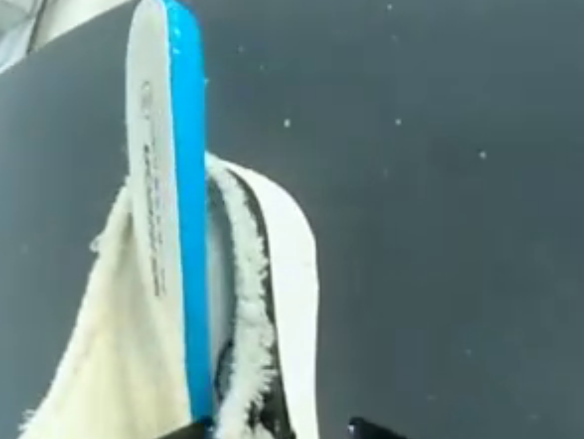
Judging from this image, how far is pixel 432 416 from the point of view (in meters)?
0.150

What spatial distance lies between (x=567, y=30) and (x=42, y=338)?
340 mm

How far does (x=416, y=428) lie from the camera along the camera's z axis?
0.151 m

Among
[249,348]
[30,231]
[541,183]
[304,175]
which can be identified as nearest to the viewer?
[249,348]

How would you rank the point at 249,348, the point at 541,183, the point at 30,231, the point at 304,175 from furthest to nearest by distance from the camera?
the point at 30,231 > the point at 304,175 > the point at 541,183 > the point at 249,348

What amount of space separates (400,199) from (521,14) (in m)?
0.109

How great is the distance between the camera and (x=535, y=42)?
154mm

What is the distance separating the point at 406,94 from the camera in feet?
0.562

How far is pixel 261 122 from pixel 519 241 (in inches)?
4.87

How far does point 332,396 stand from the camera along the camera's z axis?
0.535 ft

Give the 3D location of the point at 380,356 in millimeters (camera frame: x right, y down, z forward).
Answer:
(36, 54, 159)

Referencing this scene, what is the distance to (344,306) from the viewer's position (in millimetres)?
168

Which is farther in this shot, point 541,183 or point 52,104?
point 52,104

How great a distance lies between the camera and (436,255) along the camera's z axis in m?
0.158

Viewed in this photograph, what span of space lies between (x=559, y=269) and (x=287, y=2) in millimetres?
178

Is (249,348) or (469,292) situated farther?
(469,292)

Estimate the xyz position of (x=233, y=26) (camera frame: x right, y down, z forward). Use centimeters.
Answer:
(-3.0, -10.4, 20.8)

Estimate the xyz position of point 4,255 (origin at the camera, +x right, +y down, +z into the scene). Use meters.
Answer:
(-0.209, 0.019, 0.255)

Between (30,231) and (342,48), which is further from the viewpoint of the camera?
(30,231)

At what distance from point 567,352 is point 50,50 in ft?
1.229

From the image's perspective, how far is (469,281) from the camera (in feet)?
0.500

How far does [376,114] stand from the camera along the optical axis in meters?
0.175

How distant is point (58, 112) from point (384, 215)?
0.741ft
